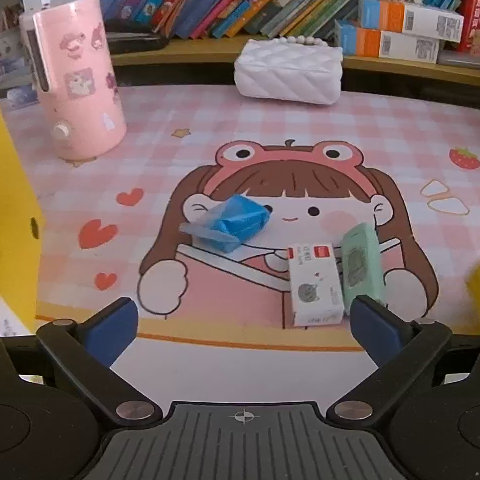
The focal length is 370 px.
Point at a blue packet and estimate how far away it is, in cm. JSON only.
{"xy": [230, 222], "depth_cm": 24.9}
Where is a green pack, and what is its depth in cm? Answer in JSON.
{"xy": [362, 266], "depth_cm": 21.9}
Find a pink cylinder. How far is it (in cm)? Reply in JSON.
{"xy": [75, 82], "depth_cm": 30.5}
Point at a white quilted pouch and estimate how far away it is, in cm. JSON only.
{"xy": [289, 72], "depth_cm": 39.0}
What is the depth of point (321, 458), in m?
0.048
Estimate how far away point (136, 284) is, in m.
0.241
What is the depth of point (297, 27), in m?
0.497
